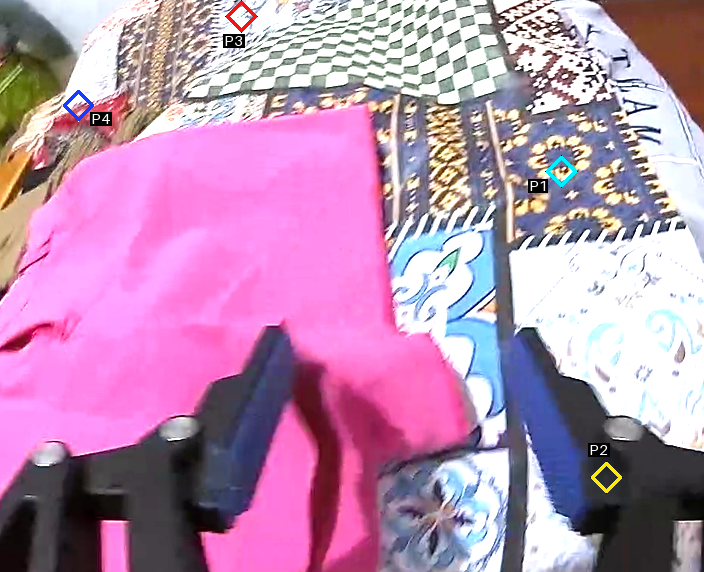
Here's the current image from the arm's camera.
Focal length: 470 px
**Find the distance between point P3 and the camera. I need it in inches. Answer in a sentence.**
From the viewpoint of this photo, point P3 is 22.6 inches away.

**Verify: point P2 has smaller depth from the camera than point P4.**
yes

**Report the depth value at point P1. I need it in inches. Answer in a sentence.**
In camera coordinates, point P1 has a depth of 10.5 inches.

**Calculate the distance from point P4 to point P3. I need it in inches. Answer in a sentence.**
The distance separating point P4 and point P3 is roughly 11.7 inches.

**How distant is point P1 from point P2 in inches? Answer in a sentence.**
A string stretched from point P2 to point P1 would measure 9.6 inches.

